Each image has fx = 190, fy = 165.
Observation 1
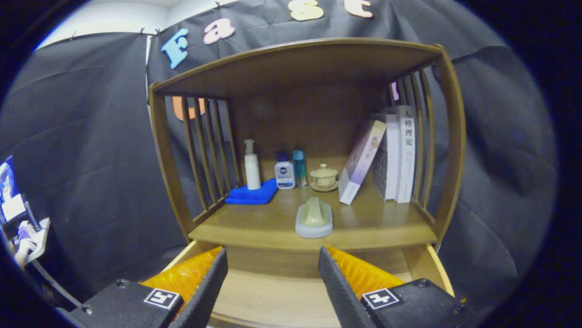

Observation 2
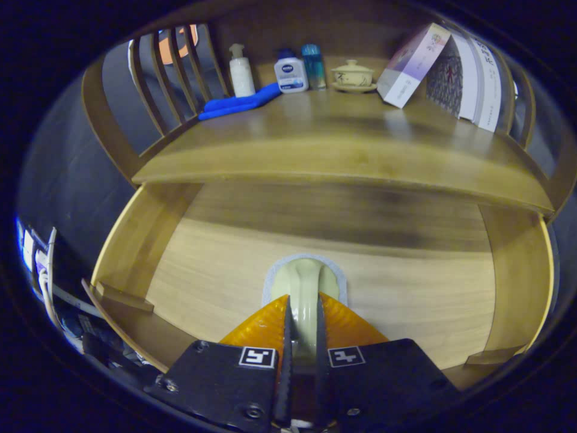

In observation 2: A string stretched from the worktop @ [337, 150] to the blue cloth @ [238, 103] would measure 0.26m.
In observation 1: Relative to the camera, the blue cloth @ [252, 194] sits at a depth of 0.54m.
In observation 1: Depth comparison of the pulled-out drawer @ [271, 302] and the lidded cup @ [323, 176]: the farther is the lidded cup.
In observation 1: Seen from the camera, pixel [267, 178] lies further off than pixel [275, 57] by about 0.39m.
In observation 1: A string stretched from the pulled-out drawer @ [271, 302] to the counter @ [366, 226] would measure 0.27m.
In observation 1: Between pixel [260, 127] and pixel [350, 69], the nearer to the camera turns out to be pixel [350, 69].
